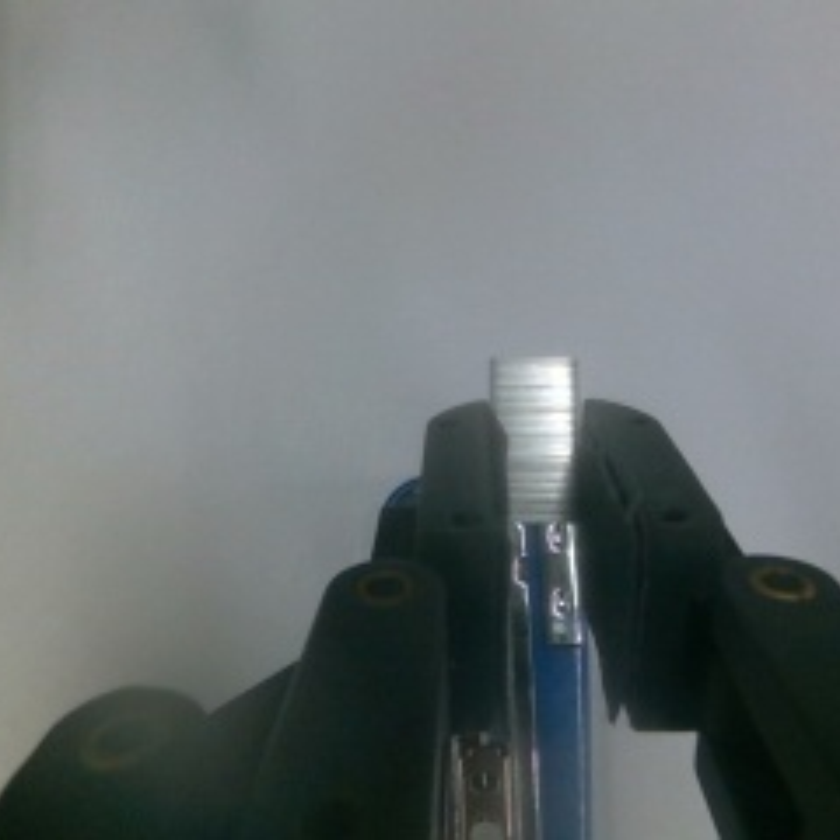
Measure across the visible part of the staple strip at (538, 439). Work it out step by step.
True size: about 2.3 cm
Opposite edges: (529, 357), (547, 521)
Size in pixels = sqrt((547 - 529)^2 + (521 - 357)^2) = 165 px
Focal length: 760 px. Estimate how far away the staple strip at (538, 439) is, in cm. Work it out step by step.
Distance from the camera = focal length * true size / size in pixels = 760 * 2.3 / 165 = 10.6 cm
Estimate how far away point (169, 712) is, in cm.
6.0
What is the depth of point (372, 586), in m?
0.071
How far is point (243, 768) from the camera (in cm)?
5.7
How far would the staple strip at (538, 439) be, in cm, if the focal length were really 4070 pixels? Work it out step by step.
Distance from the camera = focal length * true size / size in pixels = 4070 * 2.3 / 165 = 56.7 cm
